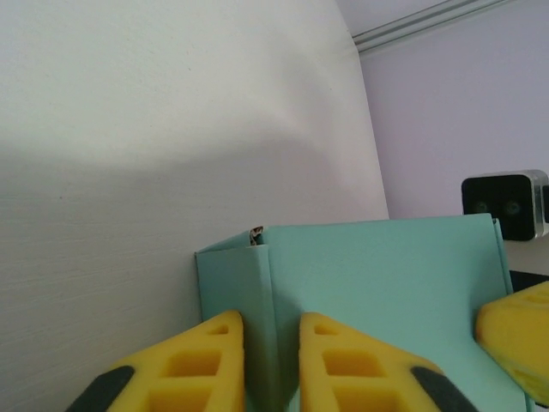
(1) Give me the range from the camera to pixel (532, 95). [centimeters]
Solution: 61.9
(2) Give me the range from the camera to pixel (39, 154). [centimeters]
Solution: 7.7
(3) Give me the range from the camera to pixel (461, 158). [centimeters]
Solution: 66.9
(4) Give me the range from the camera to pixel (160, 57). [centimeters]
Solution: 12.2
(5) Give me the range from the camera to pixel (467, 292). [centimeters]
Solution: 14.6
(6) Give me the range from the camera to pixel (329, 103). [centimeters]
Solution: 36.9
